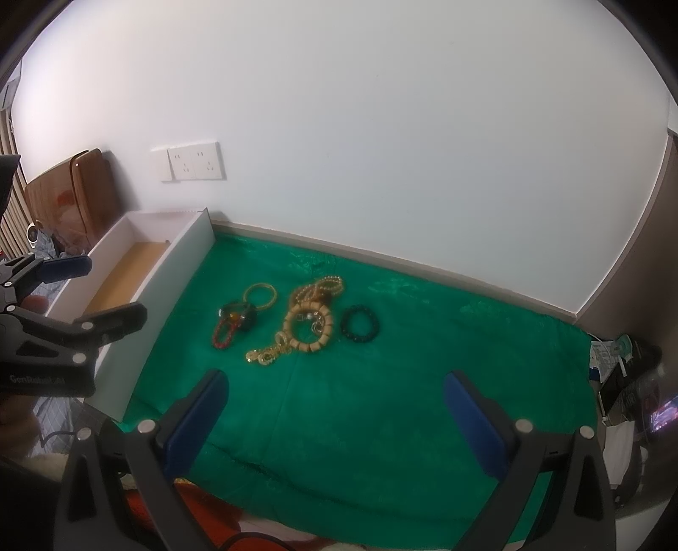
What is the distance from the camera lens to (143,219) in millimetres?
555

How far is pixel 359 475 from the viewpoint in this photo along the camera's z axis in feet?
0.957

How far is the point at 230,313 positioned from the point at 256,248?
0.595 feet

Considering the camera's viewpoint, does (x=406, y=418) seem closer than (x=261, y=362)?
Yes

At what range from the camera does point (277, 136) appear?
1.298 ft

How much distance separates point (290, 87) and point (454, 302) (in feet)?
1.618

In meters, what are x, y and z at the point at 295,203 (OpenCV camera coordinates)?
(-0.076, -0.177, 0.492)

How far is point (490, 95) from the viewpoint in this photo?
0.787 feet

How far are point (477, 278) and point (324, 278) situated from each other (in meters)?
0.312

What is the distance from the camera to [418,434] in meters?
0.330

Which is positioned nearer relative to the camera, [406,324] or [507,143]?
[507,143]

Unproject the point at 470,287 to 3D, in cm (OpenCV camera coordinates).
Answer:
(27.6, -1.2, 47.7)

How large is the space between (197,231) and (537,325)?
77.8 centimetres

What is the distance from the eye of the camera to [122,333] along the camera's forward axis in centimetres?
11.5

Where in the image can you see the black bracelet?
(360,323)

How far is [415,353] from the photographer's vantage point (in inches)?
16.53

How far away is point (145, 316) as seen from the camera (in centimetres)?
13.2

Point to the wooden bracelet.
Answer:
[308, 329]
